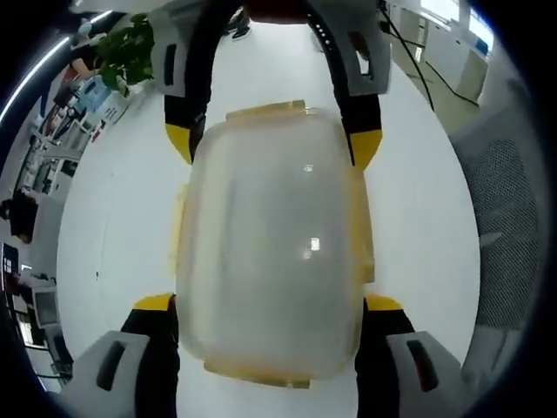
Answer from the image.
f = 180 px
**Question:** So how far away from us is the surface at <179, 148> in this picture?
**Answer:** about 0.122 m

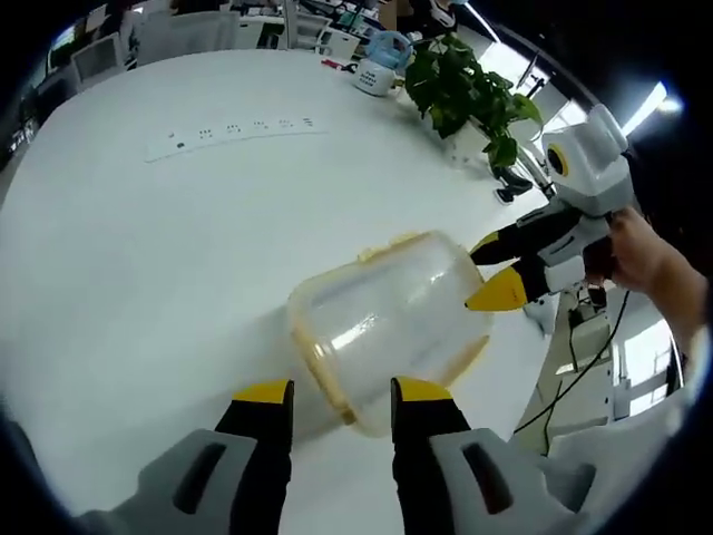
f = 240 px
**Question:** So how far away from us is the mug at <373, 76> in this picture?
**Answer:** about 0.478 m

